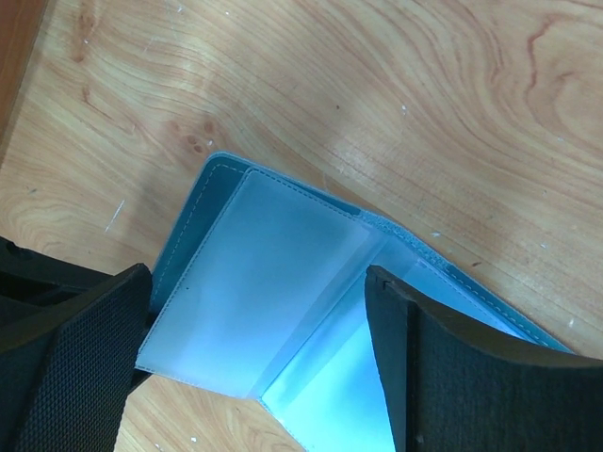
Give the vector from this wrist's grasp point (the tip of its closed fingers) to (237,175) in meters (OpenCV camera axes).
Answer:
(-0.005, -0.035, -0.021)

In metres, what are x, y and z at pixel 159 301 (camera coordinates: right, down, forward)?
(-0.053, 0.028, 0.146)

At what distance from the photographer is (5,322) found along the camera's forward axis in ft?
0.339

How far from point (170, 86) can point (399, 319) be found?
149 mm

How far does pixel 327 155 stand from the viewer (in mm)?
167

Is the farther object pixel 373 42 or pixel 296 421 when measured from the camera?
pixel 296 421

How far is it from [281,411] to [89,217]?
14.2 centimetres

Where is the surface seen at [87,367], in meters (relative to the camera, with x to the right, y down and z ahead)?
(-0.052, 0.034, 0.094)

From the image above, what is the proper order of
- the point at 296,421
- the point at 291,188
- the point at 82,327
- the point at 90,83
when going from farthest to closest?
the point at 90,83, the point at 296,421, the point at 291,188, the point at 82,327

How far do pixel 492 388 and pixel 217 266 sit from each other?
0.099 meters

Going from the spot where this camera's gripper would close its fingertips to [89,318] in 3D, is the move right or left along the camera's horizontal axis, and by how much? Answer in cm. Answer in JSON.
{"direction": "left", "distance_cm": 3.6}

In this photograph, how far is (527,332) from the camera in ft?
0.491

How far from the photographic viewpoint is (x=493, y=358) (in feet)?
0.224

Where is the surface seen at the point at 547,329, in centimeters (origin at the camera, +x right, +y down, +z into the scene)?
(8.7, 3.6, 14.8)

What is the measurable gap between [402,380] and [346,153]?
0.295 ft

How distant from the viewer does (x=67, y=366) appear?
8.5 centimetres

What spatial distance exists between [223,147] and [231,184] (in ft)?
0.196

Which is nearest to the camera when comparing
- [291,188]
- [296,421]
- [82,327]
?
[82,327]

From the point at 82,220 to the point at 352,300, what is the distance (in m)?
0.153

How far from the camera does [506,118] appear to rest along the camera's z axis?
5.71 inches

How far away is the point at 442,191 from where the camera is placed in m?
0.155

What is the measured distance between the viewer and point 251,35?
172mm

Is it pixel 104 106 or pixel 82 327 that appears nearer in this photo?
pixel 82 327

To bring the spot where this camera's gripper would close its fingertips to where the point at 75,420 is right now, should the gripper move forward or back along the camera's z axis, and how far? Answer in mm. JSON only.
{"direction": "back", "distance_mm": 59}

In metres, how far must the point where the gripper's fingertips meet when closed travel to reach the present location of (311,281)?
0.023

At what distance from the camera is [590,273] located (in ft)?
0.467

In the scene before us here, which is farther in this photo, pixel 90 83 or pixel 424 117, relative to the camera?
pixel 90 83
